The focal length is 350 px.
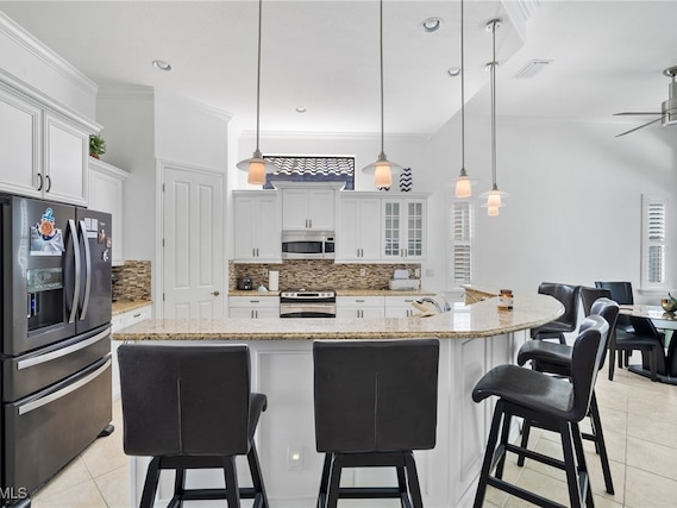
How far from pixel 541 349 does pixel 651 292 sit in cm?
459

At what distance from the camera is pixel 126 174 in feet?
11.4

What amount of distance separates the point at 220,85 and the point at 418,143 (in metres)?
2.92

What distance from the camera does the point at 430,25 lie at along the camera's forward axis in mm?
2605

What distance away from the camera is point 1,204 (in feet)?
5.60

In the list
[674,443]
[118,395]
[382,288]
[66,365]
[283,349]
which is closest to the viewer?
[283,349]

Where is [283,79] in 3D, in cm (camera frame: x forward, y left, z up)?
(339, 54, 170)

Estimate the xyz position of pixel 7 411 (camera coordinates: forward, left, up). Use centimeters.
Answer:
(172, 168, -80)

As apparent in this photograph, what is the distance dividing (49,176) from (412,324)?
2.48m

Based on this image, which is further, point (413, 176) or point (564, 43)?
point (413, 176)

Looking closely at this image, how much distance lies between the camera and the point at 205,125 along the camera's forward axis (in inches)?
158

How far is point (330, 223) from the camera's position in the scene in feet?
15.7

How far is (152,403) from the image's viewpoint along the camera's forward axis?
119 centimetres

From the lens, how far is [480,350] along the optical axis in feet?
6.50

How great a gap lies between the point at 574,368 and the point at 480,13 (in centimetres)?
237

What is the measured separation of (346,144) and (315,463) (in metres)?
4.30

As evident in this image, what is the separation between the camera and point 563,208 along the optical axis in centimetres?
530

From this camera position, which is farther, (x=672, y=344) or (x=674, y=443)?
(x=672, y=344)

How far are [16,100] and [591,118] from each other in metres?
6.43

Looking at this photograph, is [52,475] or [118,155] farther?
[118,155]

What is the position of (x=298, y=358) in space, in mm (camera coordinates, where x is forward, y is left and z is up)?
(1725, 202, -516)

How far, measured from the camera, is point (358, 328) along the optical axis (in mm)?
1651

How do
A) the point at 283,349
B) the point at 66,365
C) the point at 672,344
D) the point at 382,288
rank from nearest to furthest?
the point at 283,349
the point at 66,365
the point at 672,344
the point at 382,288
